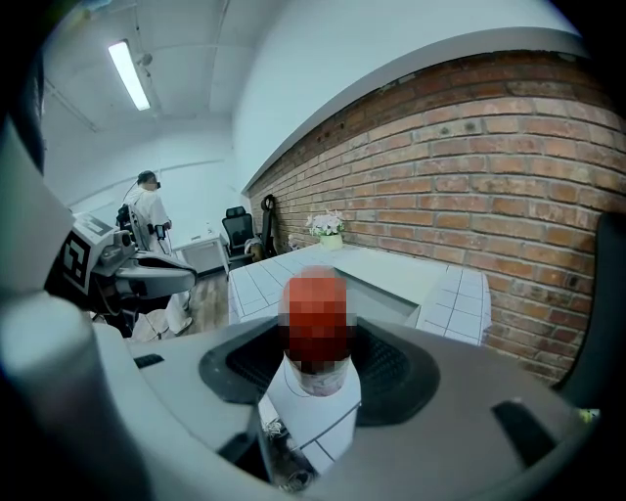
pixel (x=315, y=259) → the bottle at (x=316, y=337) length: 57 centimeters
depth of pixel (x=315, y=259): 64 centimeters
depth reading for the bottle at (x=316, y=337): 8 centimeters
